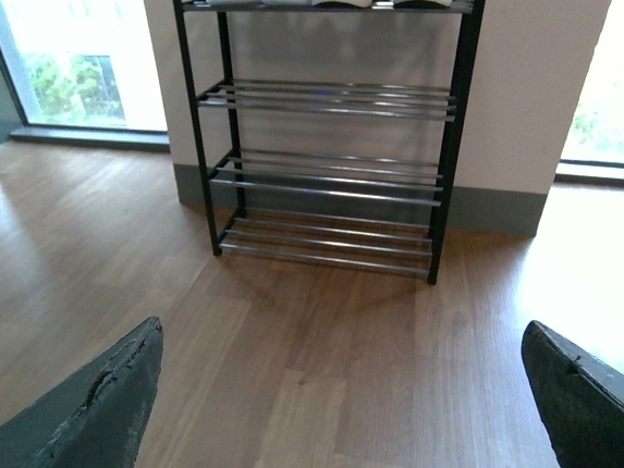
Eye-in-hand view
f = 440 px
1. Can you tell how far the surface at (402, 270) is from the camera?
97.8 cm, roughly.
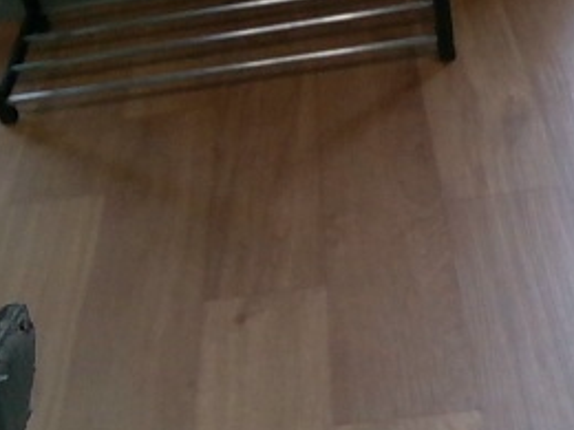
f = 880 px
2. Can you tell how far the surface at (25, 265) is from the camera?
81.0 cm, roughly.
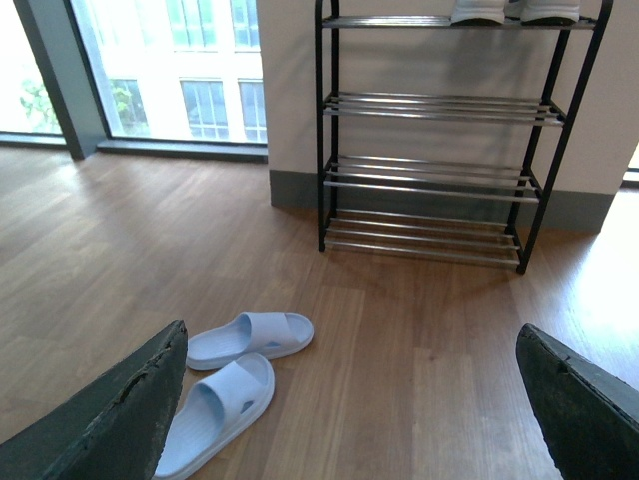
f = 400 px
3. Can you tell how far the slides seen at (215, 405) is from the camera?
61.3 cm, roughly.
